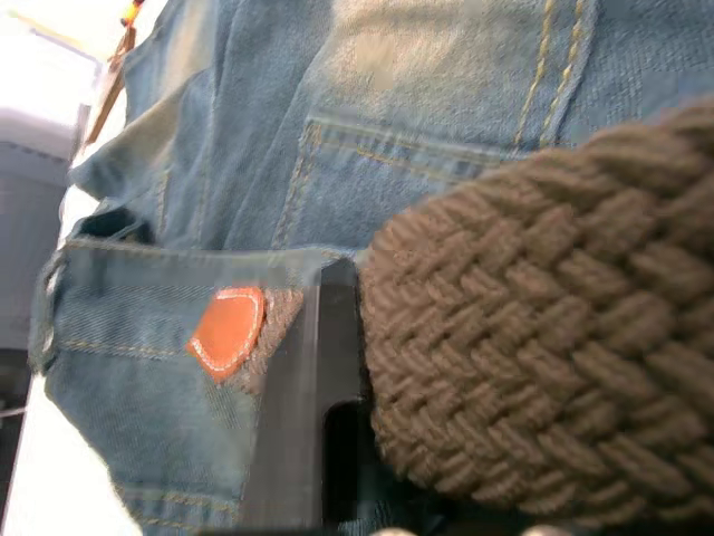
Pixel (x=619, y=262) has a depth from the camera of 62 mm.
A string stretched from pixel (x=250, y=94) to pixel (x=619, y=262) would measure 173 mm.
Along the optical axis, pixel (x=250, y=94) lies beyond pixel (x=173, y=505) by 59 mm.
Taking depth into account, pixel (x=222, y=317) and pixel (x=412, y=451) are 72 mm apart.
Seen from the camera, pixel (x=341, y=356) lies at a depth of 62 mm.
